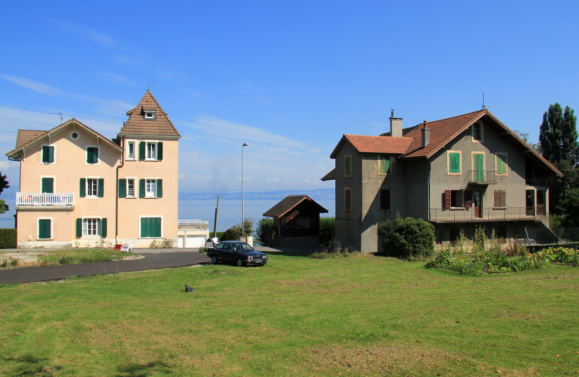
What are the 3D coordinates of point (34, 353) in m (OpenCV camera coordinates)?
(-5.39, 3.48, 8.43)

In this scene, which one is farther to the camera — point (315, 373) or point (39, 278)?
point (39, 278)

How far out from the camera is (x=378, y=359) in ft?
26.5

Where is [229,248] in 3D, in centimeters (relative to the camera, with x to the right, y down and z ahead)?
(-362, 360, 2408)

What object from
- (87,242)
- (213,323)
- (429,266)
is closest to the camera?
(213,323)

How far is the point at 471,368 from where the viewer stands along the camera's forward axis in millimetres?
7504

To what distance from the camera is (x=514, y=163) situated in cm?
3394

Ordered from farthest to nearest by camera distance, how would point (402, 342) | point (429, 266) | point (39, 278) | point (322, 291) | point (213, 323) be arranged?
point (429, 266) > point (39, 278) > point (322, 291) > point (213, 323) > point (402, 342)

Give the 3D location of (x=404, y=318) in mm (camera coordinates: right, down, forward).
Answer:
(3172, 3596, 11023)

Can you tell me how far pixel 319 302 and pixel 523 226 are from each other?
2849cm

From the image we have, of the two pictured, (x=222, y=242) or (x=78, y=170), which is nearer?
(x=222, y=242)

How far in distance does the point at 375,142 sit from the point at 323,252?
10154mm

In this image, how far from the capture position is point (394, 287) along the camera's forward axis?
1585cm

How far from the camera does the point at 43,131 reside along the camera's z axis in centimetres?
3519

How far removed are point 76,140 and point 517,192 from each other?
3810cm

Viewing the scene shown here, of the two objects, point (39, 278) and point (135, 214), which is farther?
point (135, 214)

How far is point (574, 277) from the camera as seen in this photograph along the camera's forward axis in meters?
16.5

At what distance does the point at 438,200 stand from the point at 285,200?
19.7 m

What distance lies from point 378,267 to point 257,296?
32.4ft

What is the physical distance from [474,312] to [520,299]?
8.36 ft

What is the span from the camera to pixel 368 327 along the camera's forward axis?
10.2m

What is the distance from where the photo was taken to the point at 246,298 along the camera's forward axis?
47.1ft

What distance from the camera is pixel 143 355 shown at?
27.6 feet
